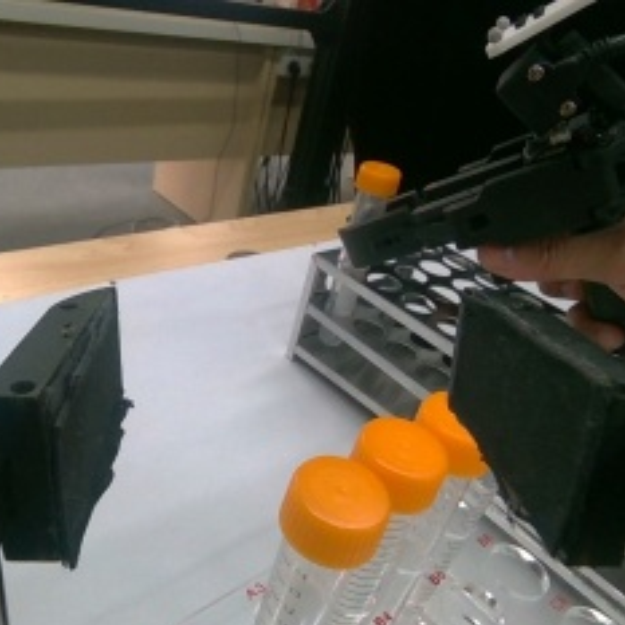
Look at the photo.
- How far away from the viewer does the orange cap located at (336, 500) sit, in centimeters?
- 11.4 cm
- 3 cm wide hole, the orange cap located at (336, 500) pass or not
- yes
